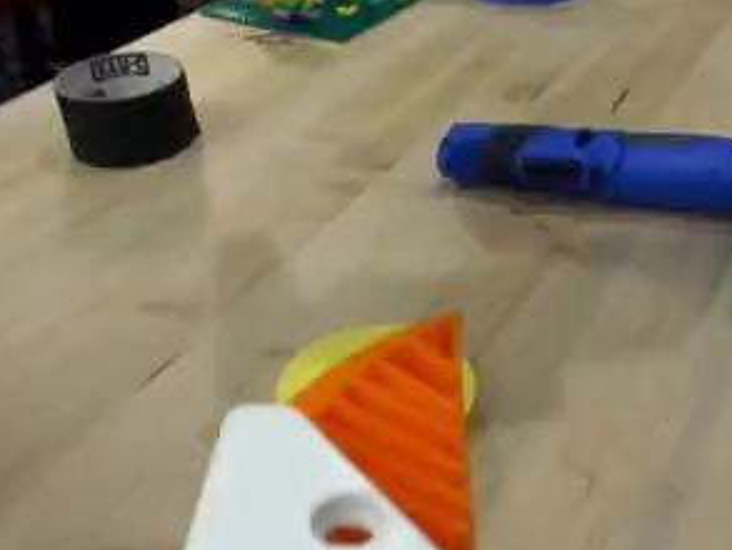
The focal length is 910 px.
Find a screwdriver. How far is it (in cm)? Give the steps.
Pixel: (700, 173)
Endpoints: (626, 202), (632, 133)
Size in pixels = sqrt((632 - 626)**2 + (202 - 133)**2) = 69 px
True size ~ 4.2 cm
Depth = focal length * true size / size in pixels = 910 * 4.2 / 69 = 55.4 cm
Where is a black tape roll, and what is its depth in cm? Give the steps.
Pixel: (123, 96)
Endpoints: (66, 125), (189, 92)
Size in pixels = sqrt((189 - 66)**2 + (125 - 92)**2) = 127 px
True size ~ 8.2 cm
Depth = focal length * true size / size in pixels = 910 * 8.2 / 127 = 58.8 cm
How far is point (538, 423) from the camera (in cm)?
41.0
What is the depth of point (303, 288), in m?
0.50
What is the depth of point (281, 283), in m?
0.50
